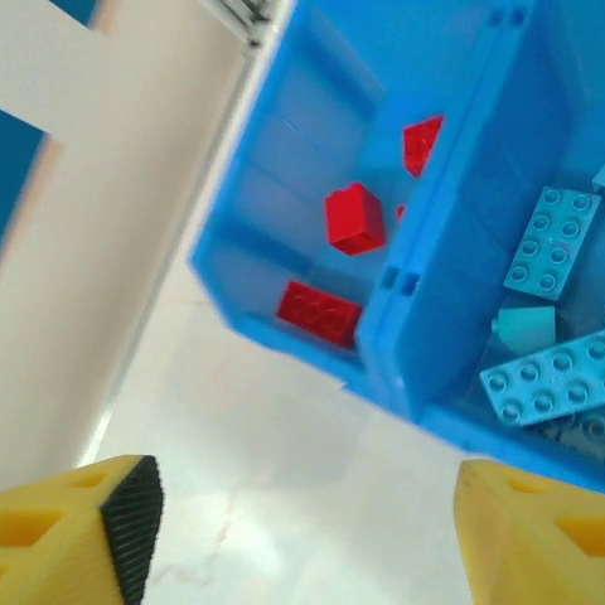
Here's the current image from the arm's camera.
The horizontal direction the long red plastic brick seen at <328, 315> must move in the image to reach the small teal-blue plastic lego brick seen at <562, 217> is right.
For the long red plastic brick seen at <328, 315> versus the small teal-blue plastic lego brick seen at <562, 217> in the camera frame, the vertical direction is down.
